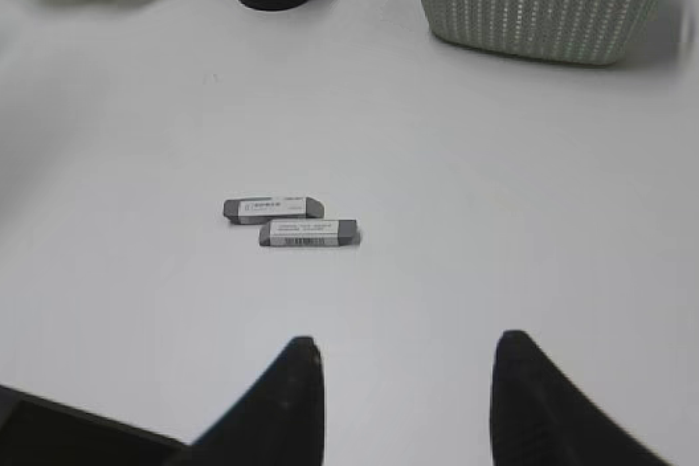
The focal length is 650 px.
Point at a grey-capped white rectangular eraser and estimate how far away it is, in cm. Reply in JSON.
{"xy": [242, 209], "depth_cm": 42.6}
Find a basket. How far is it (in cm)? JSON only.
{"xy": [563, 9], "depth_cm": 48.1}
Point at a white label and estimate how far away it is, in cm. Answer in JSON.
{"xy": [277, 208], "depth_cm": 42.6}
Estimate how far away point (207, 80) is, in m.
0.517
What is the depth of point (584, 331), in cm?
38.0
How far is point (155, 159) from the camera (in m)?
0.466
